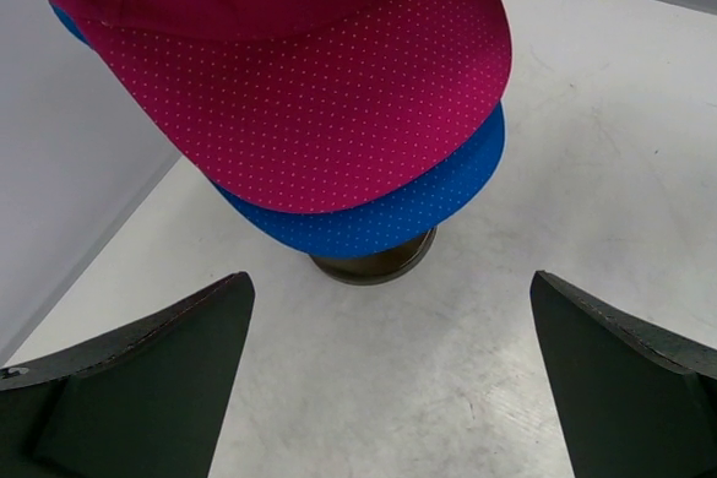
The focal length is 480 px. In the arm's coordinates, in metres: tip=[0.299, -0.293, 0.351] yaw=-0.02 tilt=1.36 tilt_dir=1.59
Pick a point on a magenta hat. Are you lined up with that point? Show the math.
Magenta hat: at (316, 64)
Spot straight below the gripper: (459, 408)
Gap right in the image ~ -0.027 m
Gap up in the image ~ 0.086 m
Image right, in the arm's axes = (cos(yaw), sin(yaw)) = (cos(-0.02), sin(-0.02)) = (1.000, -0.020)
Image up, in the arm's axes = (-sin(yaw), cos(yaw)) = (0.020, 1.000)
Move = gap right * image right + gap up * image up = -0.027 * (1.000, -0.020) + 0.086 * (0.020, 1.000) = (-0.025, 0.087) m
New position = tip + move = (0.299, -0.293) + (-0.025, 0.087) = (0.274, -0.206) m
Length of the move = sqrt((-0.025)**2 + 0.087**2) = 0.091 m
Lined up (within 0.02 m)? 0.091 >= 0.02, so no
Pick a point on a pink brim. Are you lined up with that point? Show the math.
Pink brim: at (316, 121)
Spot straight below the gripper: (459, 408)
Gap right in the image ~ -0.030 m
Gap up in the image ~ 0.071 m
Image right, in the arm's axes = (cos(yaw), sin(yaw)) = (cos(-0.02), sin(-0.02)) = (1.000, -0.020)
Image up, in the arm's axes = (-sin(yaw), cos(yaw)) = (0.020, 1.000)
Move = gap right * image right + gap up * image up = -0.030 * (1.000, -0.020) + 0.071 * (0.020, 1.000) = (-0.029, 0.072) m
New position = tip + move = (0.299, -0.293) + (-0.029, 0.072) = (0.270, -0.221) m
Length of the move = sqrt((-0.029)**2 + 0.072**2) = 0.078 m
Lined up (within 0.02 m)? 0.078 >= 0.02, so no
